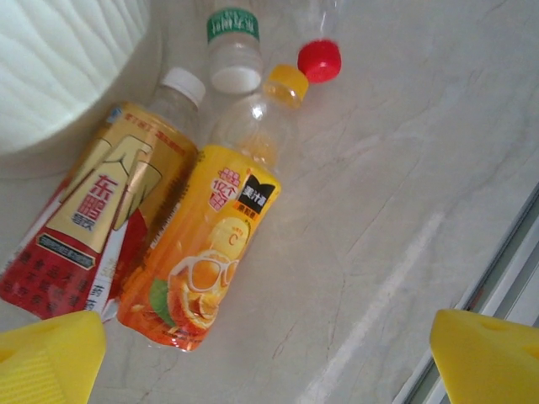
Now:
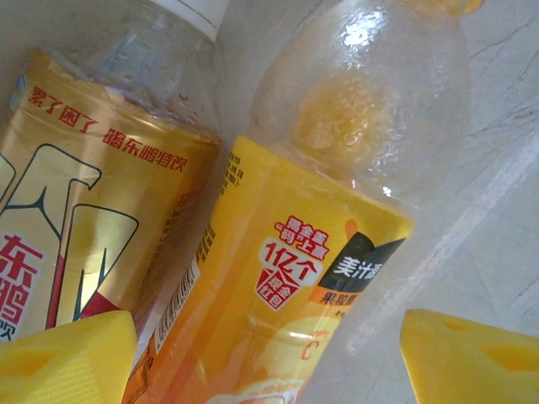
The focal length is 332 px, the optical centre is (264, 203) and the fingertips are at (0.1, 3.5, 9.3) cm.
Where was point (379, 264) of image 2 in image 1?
[264, 197]
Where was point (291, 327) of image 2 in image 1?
[224, 222]
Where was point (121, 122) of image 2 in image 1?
[163, 128]
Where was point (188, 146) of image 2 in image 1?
[186, 145]
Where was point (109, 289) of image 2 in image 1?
[143, 208]
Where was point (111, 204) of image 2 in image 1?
[153, 164]
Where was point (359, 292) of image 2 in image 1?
[256, 212]
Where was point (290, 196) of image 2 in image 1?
[225, 159]
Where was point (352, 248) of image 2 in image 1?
[250, 182]
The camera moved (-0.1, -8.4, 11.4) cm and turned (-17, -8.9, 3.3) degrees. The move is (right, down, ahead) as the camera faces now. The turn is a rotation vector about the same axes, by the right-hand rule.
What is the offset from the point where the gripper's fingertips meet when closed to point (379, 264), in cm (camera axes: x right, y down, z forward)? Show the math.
In image 1: (264, 197)
Lens distortion: small
With the camera's turn undone = (264, 197) rotated by (17, 8.9, -3.3) degrees = (314, 92)
Disparity in y = 92 - 264 = -172 px
Pixels from centre = 92 - 203 = -111 px
Depth = (focal length * move down - pixels from centre * move ahead) / disparity = (332 * (-8.4) - (-111) * 11.4) / (-172) = (-2788.8 - (-1265.4)) / (-172) = -1523.4 / (-172) = 8.9 cm
Right of the camera = (x - centre x) * depth / focal length = (379 - 264) * 8.9 / 332 = 3.1 cm
Down from the camera = (y - centre y) * depth / focal length = (264 - 203) * 8.9 / 332 = 1.6 cm
From the fingertips = (right, down, depth) - fingertips = (3.1, 1.6, 8.9) - (0.1, 3.5, 9.3) = (3.0, -1.9, -0.4) cm
Between the fingers? no
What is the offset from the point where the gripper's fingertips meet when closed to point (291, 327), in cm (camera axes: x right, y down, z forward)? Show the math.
In image 1: (224, 222)
Lens distortion: small
With the camera's turn undone = (224, 222) rotated by (17, 8.9, -3.3) degrees = (274, 123)
Disparity in y = 123 - 327 = -204 px
Pixels from centre = 123 - 203 = -80 px
Depth = (focal length * move down - pixels from centre * move ahead) / disparity = (332 * (-8.4) - (-80) * 11.4) / (-204) = (-2788.8 - (-912)) / (-204) = -1876.8 / (-204) = 9.2 cm
Right of the camera = (x - centre x) * depth / focal length = (291 - 264) * 9.2 / 332 = 0.7 cm
Down from the camera = (y - centre y) * depth / focal length = (327 - 203) * 9.2 / 332 = 3.4 cm
From the fingertips = (right, down, depth) - fingertips = (0.7, 3.4, 9.2) - (0.1, 3.5, 9.3) = (0.6, -0.1, -0.1) cm
Between the fingers? yes
